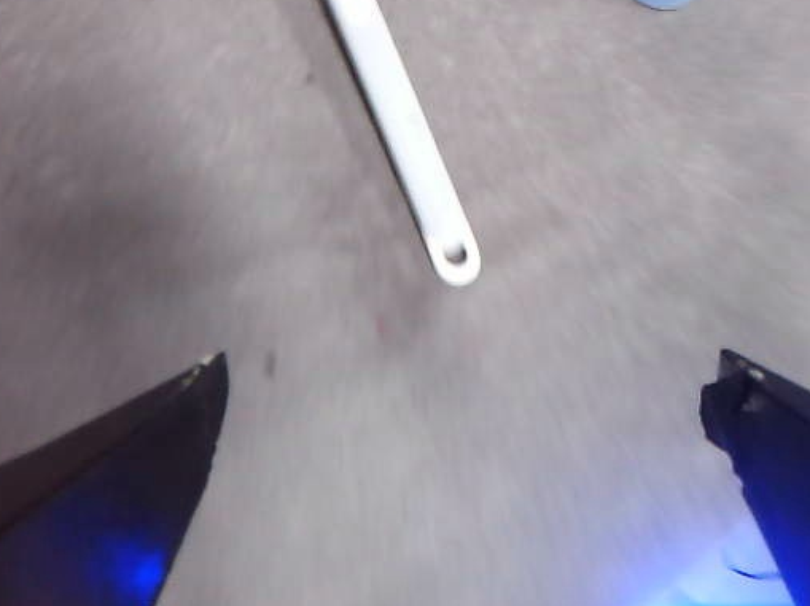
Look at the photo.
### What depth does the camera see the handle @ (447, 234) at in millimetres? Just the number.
291

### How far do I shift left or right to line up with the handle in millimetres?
left: 10

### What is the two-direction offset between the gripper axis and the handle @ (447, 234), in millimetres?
left: 10, down: 31

